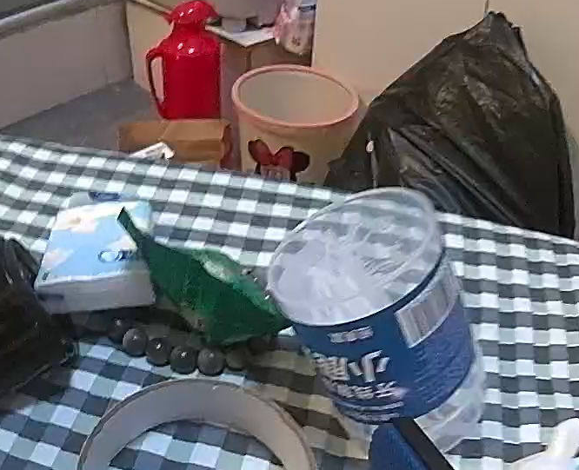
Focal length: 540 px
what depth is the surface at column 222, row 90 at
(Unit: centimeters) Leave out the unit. 109.0
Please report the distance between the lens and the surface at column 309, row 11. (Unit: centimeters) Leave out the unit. 99.4
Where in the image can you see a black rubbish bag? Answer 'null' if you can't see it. column 463, row 130
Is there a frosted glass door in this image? No
